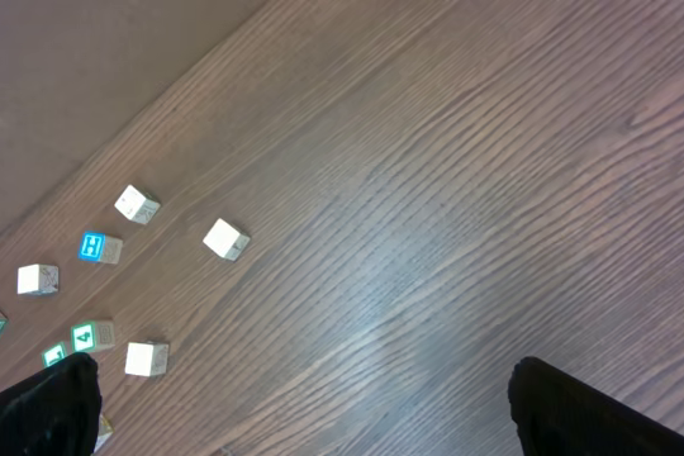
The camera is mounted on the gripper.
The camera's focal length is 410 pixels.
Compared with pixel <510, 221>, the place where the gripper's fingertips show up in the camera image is lower.
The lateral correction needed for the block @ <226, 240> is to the left.
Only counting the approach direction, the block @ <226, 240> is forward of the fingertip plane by 30.4 centimeters.
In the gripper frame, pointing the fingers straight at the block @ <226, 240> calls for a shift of 9.2 centimeters to the left and 11.6 centimeters down.
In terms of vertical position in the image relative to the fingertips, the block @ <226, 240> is further up.
